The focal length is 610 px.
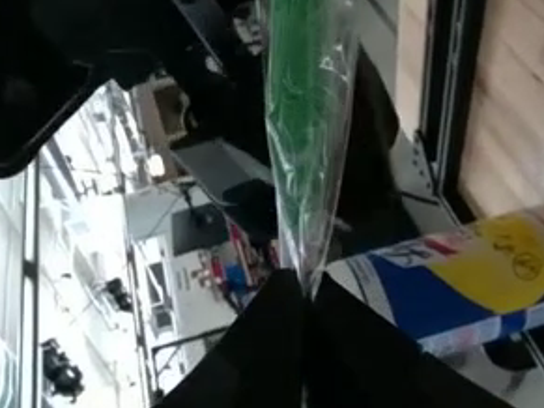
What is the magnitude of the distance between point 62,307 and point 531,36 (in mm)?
4206

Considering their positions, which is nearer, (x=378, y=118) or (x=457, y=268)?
(x=378, y=118)

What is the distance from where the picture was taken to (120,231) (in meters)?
4.545

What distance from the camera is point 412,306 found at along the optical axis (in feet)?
1.687

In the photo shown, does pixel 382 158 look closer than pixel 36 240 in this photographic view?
Yes

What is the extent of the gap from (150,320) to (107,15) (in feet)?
14.307

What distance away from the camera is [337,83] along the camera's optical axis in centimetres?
9.2

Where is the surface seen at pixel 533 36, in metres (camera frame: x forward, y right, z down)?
(0.483, 0.208, -0.134)

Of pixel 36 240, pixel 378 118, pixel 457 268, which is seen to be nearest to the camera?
pixel 378 118

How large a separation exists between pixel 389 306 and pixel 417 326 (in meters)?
0.030

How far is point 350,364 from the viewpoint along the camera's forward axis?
3.04 inches

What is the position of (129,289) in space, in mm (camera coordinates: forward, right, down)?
(4476, -1057, 629)

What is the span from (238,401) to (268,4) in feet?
0.197

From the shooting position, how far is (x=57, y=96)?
17.4cm

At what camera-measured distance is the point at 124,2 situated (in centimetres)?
16.0

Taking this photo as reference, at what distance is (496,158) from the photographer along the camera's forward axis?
610 mm

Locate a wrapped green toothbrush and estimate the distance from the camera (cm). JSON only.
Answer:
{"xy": [300, 75], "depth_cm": 9.2}

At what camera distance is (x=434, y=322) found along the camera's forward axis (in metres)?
0.517
